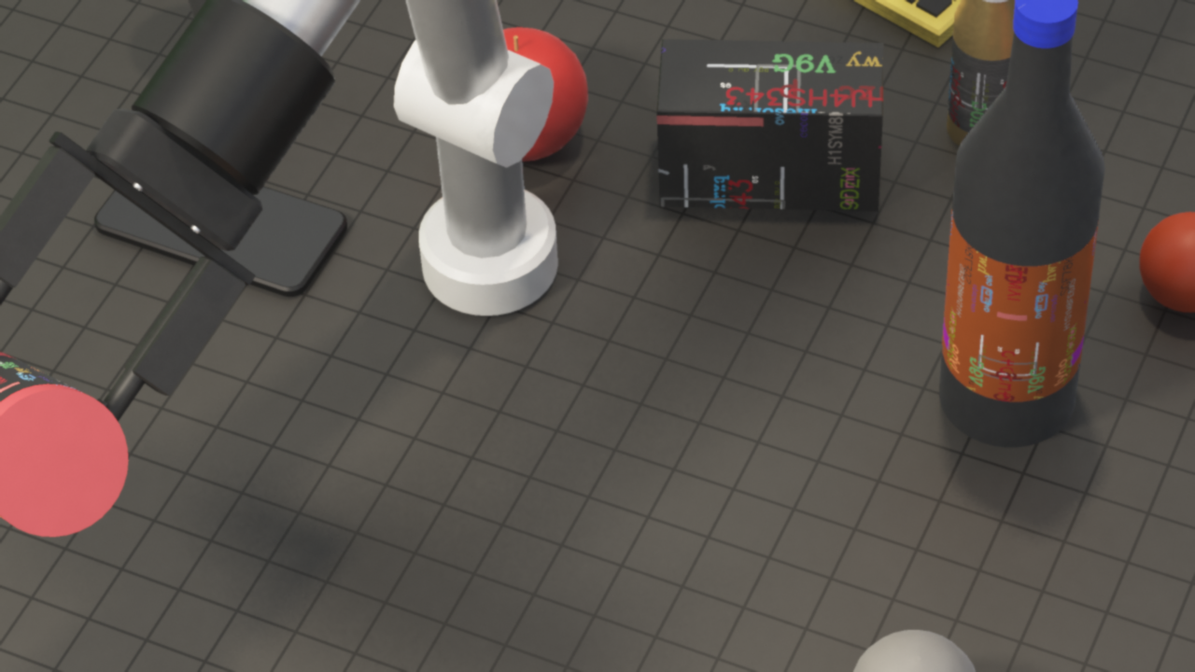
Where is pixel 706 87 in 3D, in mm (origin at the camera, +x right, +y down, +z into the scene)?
(62, -143, 1791)

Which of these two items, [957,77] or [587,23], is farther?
[587,23]

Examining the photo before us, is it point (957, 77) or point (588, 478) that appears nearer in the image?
point (588, 478)

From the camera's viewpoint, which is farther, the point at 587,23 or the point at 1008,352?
the point at 587,23

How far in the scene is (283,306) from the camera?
180.2 cm

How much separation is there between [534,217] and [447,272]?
62 millimetres

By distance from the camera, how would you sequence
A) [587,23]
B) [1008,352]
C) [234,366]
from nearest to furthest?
[1008,352], [234,366], [587,23]

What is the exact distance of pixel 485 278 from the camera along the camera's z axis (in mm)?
1766

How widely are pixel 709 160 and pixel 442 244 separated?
0.536ft

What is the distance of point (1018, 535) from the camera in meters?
1.677

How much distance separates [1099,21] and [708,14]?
0.795 feet

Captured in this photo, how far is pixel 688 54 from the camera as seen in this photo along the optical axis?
1809 millimetres

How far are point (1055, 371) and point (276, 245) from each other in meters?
0.464

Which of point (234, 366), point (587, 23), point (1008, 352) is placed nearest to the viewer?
point (1008, 352)

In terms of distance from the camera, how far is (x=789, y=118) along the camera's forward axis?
1.778 m

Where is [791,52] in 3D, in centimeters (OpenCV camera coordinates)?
(11.2, -16.4, 180.6)

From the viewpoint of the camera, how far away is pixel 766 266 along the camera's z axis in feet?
5.934

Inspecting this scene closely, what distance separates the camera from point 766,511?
5.556ft

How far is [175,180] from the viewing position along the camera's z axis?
1.423 metres

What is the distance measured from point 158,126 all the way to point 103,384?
38.1cm

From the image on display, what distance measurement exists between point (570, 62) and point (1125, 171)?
33.5 centimetres

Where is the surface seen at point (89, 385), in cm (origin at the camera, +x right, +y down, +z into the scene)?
(-28.9, 2.8, 176.9)

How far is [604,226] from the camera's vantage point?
1.834 m
